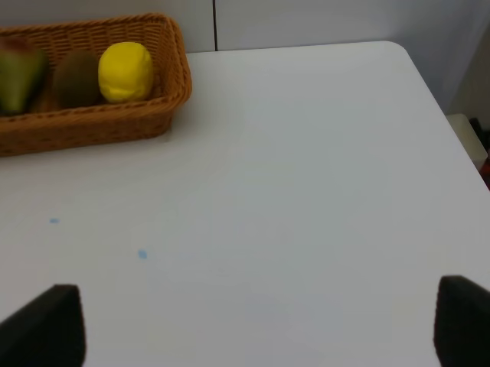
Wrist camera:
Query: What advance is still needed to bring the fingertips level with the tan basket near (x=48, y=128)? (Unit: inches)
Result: 14.3 in
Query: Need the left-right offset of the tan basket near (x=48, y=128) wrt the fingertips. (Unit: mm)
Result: Left: 203 mm
